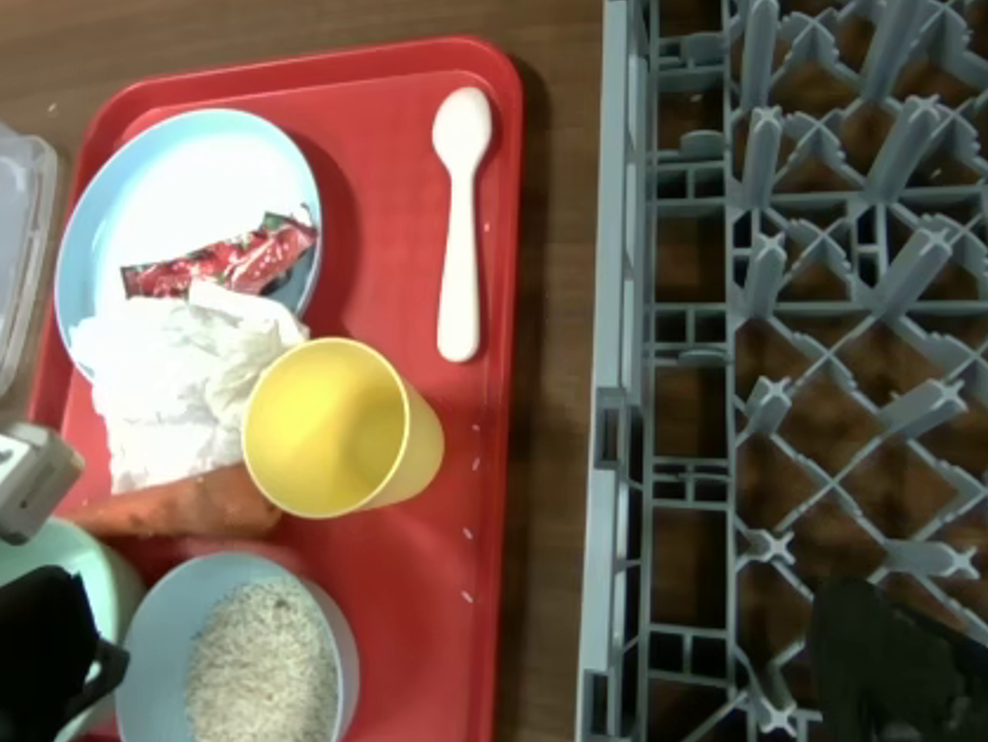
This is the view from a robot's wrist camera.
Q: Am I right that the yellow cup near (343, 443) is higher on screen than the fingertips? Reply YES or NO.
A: YES.
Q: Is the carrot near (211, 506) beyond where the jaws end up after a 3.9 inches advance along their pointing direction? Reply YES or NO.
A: YES.
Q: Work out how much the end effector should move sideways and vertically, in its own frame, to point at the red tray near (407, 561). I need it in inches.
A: Left 0.8 inches and down 7.6 inches.
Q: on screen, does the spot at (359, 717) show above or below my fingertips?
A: Below.
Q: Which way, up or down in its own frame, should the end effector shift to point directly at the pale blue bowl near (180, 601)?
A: Down.
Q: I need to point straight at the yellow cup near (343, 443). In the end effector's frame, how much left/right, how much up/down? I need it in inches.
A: Left 2.1 inches and down 5.6 inches.
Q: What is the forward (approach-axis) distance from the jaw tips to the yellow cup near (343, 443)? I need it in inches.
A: 10.1 inches.
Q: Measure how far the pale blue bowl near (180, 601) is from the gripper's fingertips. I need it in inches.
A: 13.1 inches.
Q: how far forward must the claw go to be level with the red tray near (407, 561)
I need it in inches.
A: 8.9 inches.
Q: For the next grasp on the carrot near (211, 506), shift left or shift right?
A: Left.
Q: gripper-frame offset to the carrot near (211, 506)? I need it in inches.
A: Left 4.6 inches, down 6.6 inches and forward 9.3 inches.
